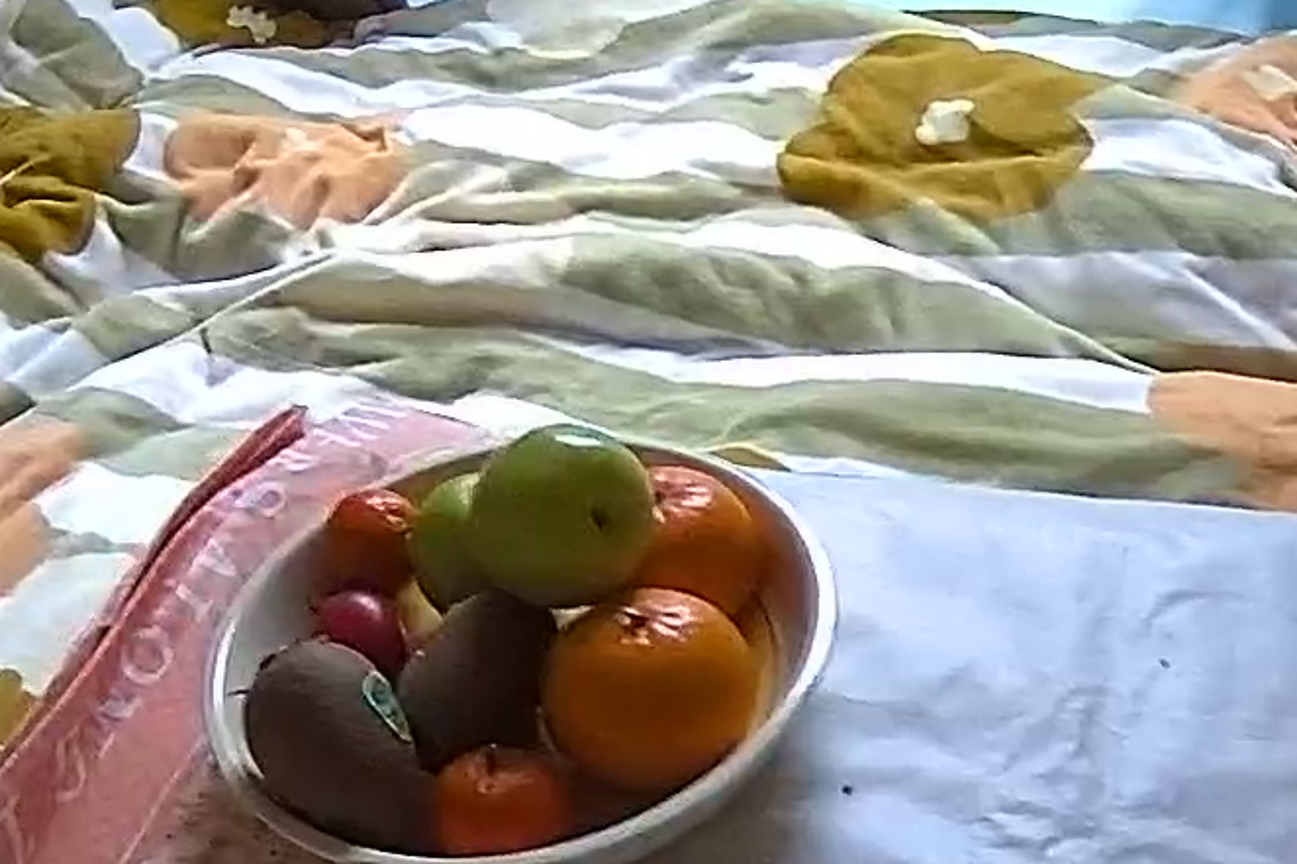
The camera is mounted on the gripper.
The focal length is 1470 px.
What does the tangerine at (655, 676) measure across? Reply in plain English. The tangerine at (655, 676) has a width of 6.0 centimeters.
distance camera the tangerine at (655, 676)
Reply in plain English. Relative to the camera, the tangerine at (655, 676) sits at a depth of 39.7 centimeters.
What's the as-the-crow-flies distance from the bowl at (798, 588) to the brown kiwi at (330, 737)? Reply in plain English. The distance of the bowl at (798, 588) from the brown kiwi at (330, 737) is about 15.4 centimeters.
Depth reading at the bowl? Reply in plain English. Along the camera's viewing axis, the bowl is 45.9 centimeters out.
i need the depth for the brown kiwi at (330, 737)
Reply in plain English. From where the picture was taken, the brown kiwi at (330, 737) is about 37.8 centimeters away.
